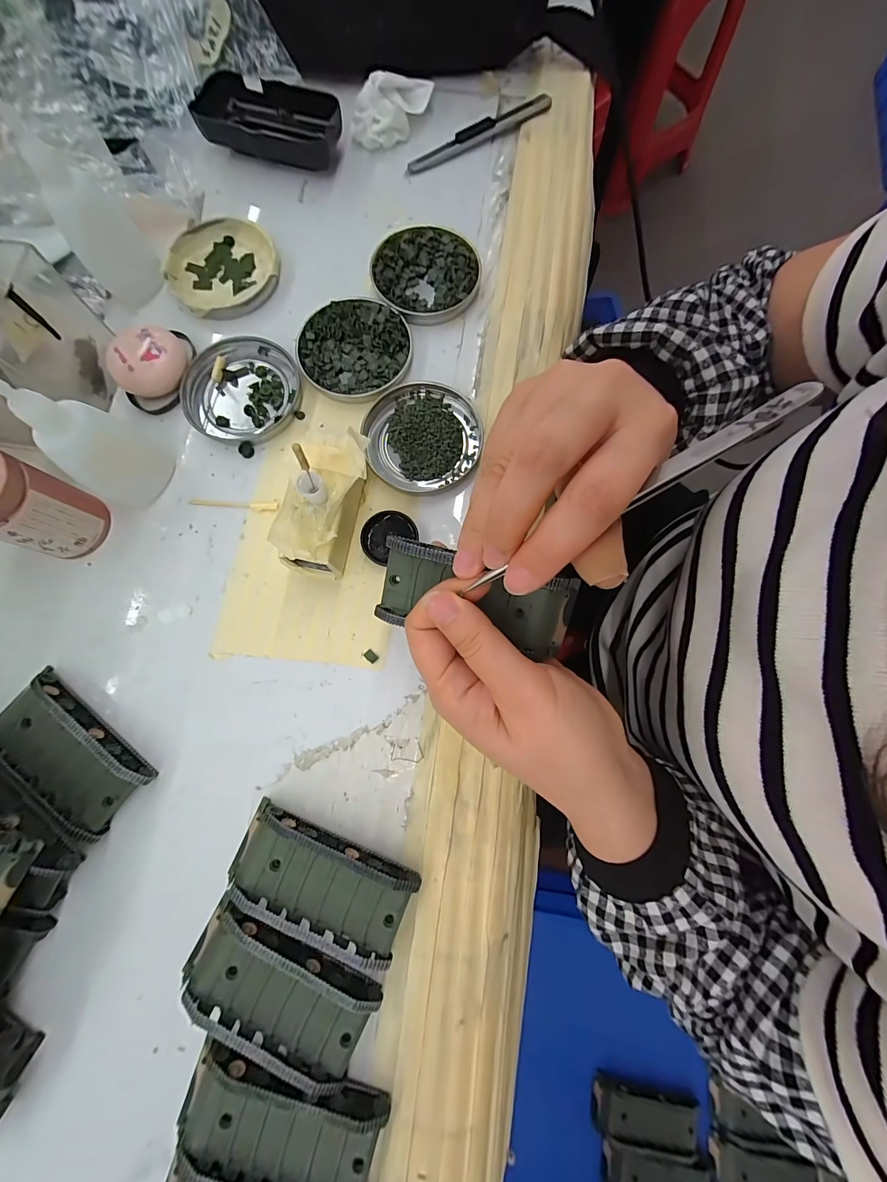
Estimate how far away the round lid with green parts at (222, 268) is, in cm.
29.1
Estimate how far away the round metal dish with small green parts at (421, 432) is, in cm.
26.5
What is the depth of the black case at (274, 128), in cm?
30.9
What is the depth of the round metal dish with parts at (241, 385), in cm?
27.2
